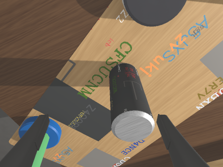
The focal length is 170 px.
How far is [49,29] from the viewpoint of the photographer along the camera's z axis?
26.8 cm

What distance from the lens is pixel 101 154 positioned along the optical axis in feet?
1.46

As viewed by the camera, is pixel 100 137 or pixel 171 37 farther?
pixel 100 137

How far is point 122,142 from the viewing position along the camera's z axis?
1.378 ft

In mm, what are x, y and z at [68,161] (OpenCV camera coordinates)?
(-118, 212, 456)

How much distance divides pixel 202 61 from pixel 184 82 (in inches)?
1.95

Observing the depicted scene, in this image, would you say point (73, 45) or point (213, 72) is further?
point (213, 72)

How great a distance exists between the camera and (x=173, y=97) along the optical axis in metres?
0.35

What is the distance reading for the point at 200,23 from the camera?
0.27m

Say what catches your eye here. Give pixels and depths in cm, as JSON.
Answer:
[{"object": "can", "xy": [129, 105], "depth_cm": 20.3}]

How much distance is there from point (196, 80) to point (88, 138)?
0.27 meters

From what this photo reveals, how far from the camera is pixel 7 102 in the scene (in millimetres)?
343

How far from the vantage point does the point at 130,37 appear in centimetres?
28.0

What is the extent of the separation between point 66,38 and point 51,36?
2.5 cm

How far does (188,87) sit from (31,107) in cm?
32.2

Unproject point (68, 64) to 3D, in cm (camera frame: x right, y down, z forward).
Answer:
(-7.6, -3.4, 30.2)

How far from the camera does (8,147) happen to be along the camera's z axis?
152.0 cm

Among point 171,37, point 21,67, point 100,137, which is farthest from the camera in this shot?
point 100,137
